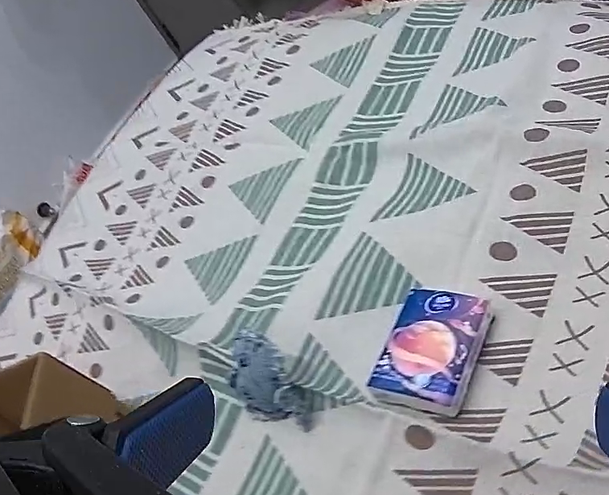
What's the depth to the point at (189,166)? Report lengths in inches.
Somewhere near 24.1 inches.

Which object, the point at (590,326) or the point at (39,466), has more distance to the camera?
Probably the point at (590,326).

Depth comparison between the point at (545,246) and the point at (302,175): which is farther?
The more distant is the point at (302,175).

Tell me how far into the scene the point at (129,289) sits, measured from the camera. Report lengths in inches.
The camera is 21.7 inches from the point at (129,289).

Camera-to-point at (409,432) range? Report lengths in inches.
Estimated at 12.3 inches.

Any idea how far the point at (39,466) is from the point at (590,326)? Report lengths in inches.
The distance is about 11.8 inches.

